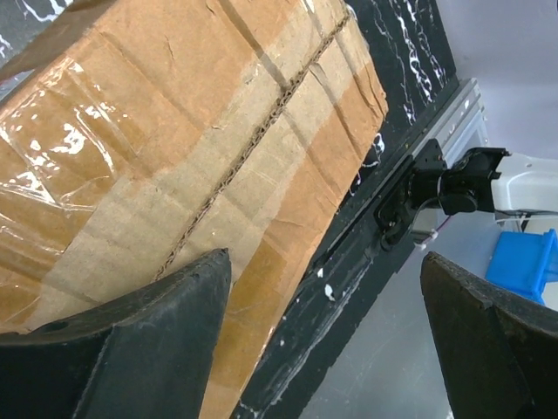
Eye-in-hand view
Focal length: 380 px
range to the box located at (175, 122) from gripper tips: 7.3 centimetres
